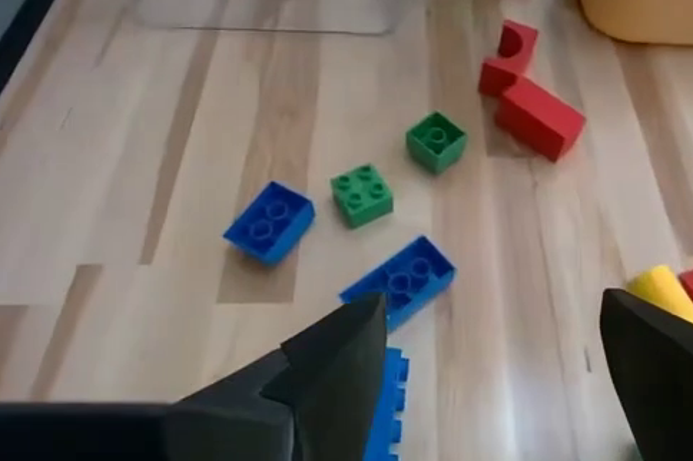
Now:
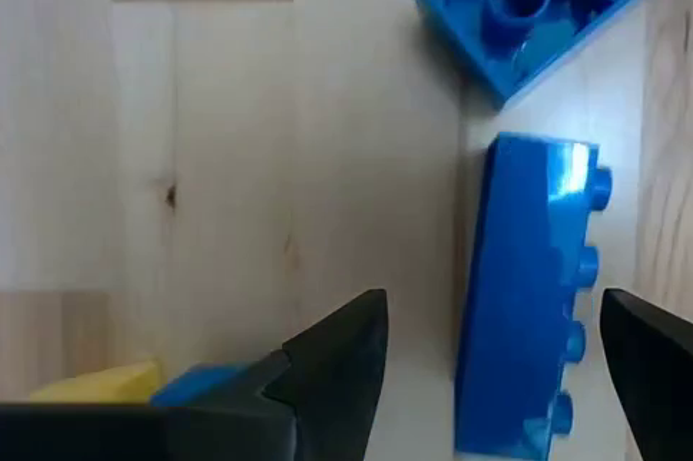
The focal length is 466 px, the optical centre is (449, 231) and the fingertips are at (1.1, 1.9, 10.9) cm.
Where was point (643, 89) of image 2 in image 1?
[435, 335]
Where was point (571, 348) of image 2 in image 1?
[394, 434]
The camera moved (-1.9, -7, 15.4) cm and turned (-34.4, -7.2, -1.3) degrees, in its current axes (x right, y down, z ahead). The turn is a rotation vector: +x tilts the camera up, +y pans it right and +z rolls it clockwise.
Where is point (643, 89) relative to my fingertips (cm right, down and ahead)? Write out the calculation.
In image 1: (435, 335)
Lens distortion: small
Without the rotation = (435, 335) rotated by (34.4, 7.2, 1.3) degrees = (497, 44)
Shift in x = 497 − 643 = -146 px
Pixels from centre = 497 − 449 = 48 px
Depth = (focal length × move right − pixels from centre × move ahead) ÷ shift = (466 × (-1.9) − 48 × 15.4) ÷ (-146) = (-885.4 − 739.2) ÷ (-146) = -1624.6 ÷ (-146) = 11.1 cm
Right of the camera = (x − centre x) × depth ÷ focal length = (643 − 449) × 11.1 ÷ 466 = 4.6 cm
Down from the camera = (y − centre y) × depth ÷ focal length = (89 − 231) × 11.1 ÷ 466 = -3.4 cm
From the fingertips = (right, down, depth) − fingertips = (4.6, -3.4, 11.1) − (1.1, 1.9, 10.9) = (3.5, -5.3, 0.2) cm
Would closing now pinch that exact spot? no
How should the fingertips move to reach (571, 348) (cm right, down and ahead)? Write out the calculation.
In image 1: (394, 434)
Lens distortion: small
Without the rotation = (394, 434) rotated by (34.4, 7.2, 1.3) degrees = (455, 140)
Shift in y = 140 − 348 = -208 px
Pixels from centre = 140 − 231 = -91 px
Depth = (focal length × move down − pixels from centre × move ahead) ÷ shift = (466 × (-7) − (-91) × 15.4) ÷ (-208) = (-3262 − (-1401.4)) ÷ (-208) = -1860.6 ÷ (-208) = 8.9 cm
Right of the camera = (x − centre x) × depth ÷ focal length = (571 − 449) × 8.9 ÷ 466 = 2.3 cm
Down from the camera = (y − centre y) × depth ÷ focal length = (348 − 231) × 8.9 ÷ 466 = 2.2 cm
From the fingertips = (right, down, depth) − fingertips = (2.3, 2.2, 8.9) − (1.1, 1.9, 10.9) = (1.2, 0.3, -2.0) cm
Would closing now pinch that exact spot? yes
